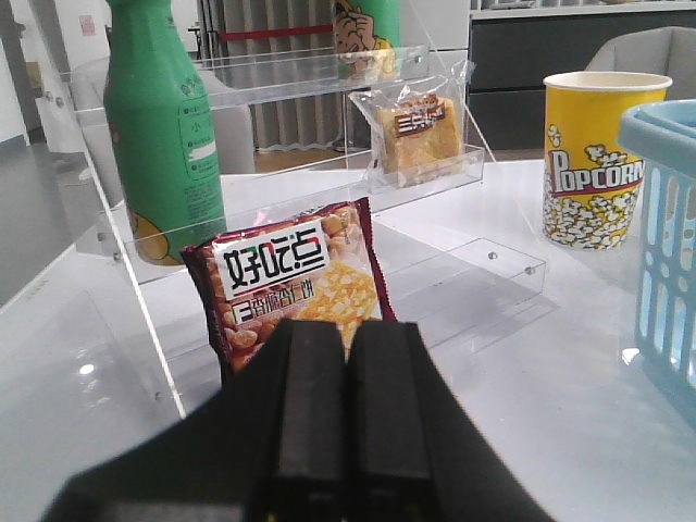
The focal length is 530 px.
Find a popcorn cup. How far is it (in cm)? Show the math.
Position in the image: (593, 176)
Endpoints: (606, 248), (607, 72)
Span in pixels = sqrt((607 - 606)**2 + (248 - 72)**2) = 176 px
Real span ~ 19.5 cm
Depth = focal length * real span / span in pixels = 530 * 19.5 / 176 = 58.7 cm
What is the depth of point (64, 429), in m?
0.37
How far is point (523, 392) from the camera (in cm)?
38.7
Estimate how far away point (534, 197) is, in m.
0.76
